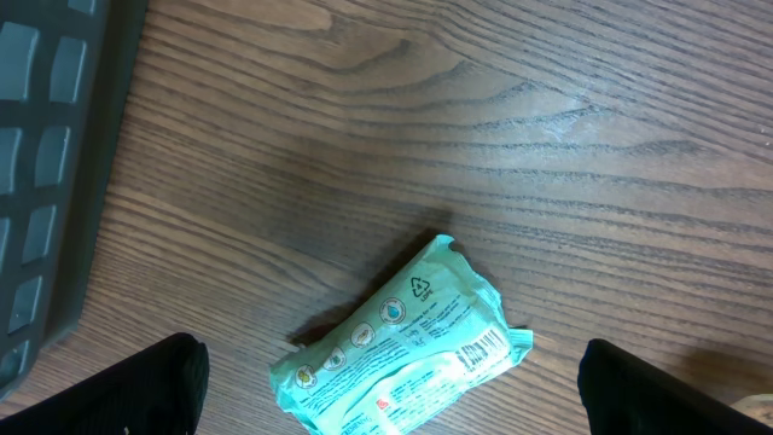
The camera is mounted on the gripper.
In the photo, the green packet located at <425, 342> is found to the right of the gripper.
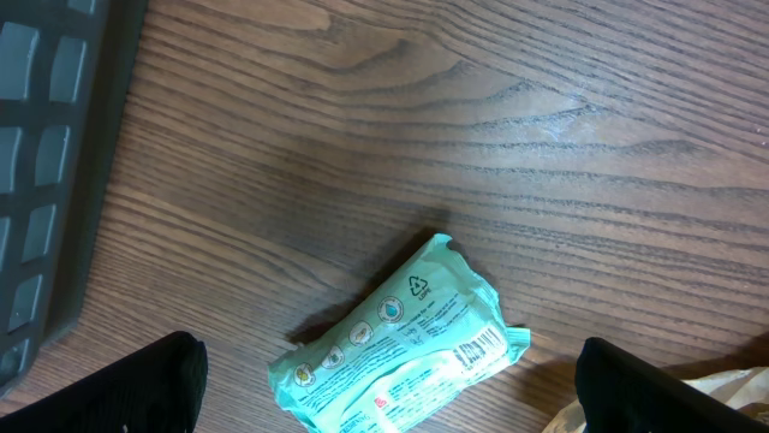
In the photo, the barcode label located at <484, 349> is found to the right of the gripper.
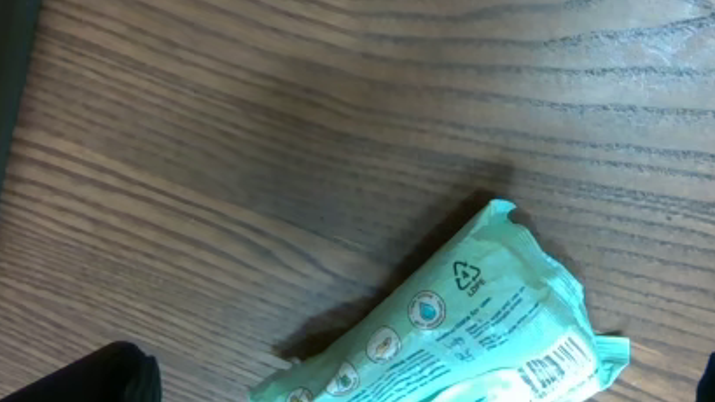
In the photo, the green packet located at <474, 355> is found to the right of the gripper.
